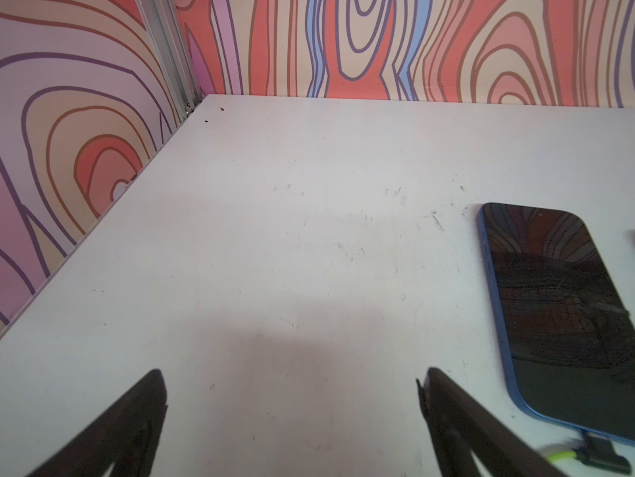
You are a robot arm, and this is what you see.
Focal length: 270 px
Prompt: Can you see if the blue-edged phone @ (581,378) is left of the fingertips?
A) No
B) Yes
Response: A)

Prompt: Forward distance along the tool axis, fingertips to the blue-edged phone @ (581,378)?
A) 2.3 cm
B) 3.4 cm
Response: B)

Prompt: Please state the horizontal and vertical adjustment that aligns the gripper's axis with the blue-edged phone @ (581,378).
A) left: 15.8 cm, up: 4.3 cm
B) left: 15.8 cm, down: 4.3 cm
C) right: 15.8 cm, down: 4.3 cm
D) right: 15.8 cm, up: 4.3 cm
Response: C)

